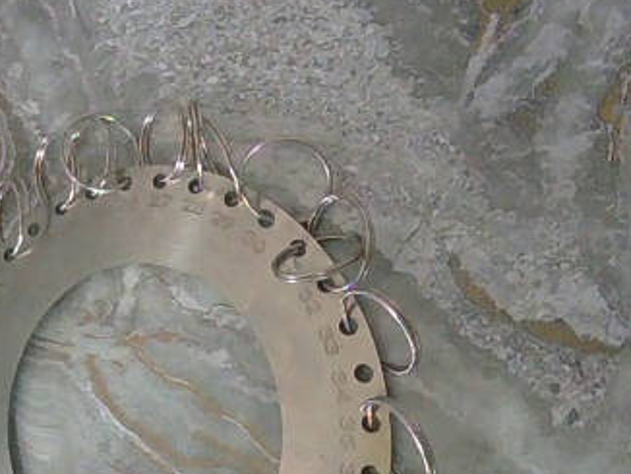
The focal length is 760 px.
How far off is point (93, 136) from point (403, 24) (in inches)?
3.72

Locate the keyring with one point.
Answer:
(314, 351)

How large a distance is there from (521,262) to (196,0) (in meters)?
0.114

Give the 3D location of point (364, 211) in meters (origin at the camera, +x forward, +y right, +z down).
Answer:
(0.176, 0.011, -0.006)

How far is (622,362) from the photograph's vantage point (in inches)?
6.22

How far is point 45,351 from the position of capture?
21.4 cm

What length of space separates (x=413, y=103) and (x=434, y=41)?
0.61 inches

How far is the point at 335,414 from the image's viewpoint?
0.581 feet

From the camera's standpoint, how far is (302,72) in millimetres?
195

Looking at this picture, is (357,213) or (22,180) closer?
(357,213)

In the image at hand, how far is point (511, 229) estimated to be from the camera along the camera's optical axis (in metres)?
0.170

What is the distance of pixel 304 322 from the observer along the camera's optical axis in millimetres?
182

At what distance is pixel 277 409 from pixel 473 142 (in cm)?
7.9

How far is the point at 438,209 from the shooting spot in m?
0.177

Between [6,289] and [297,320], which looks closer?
[297,320]

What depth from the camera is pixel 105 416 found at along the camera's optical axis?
0.204 meters

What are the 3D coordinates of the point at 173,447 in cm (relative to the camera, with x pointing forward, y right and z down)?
(19.5, -3.7, 5.5)
